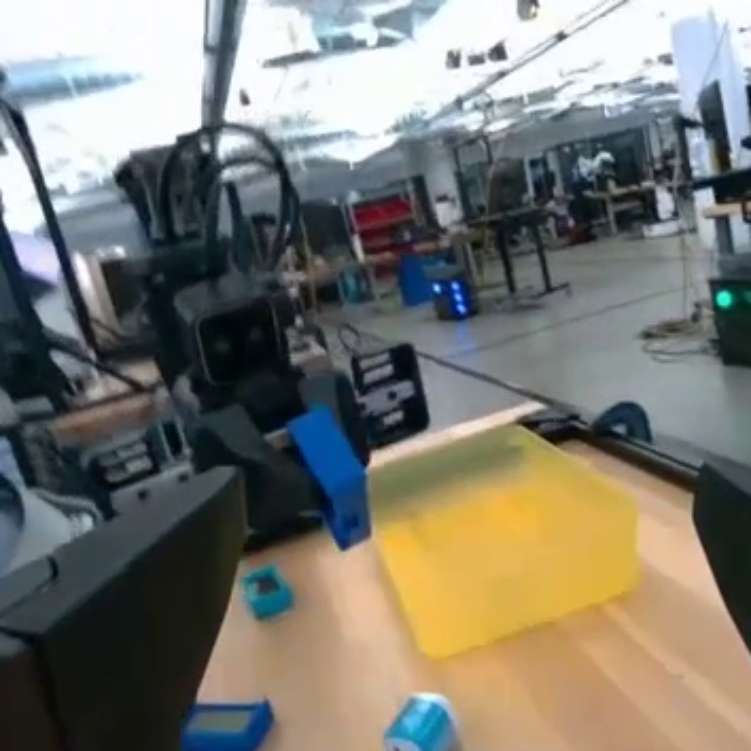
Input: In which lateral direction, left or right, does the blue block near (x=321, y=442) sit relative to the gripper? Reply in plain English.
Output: The blue block near (x=321, y=442)? left.
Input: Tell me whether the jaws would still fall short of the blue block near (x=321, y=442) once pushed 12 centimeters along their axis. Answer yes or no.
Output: Yes
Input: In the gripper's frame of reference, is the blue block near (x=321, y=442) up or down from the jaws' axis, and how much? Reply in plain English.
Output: Move the gripper 7.2 centimeters down.
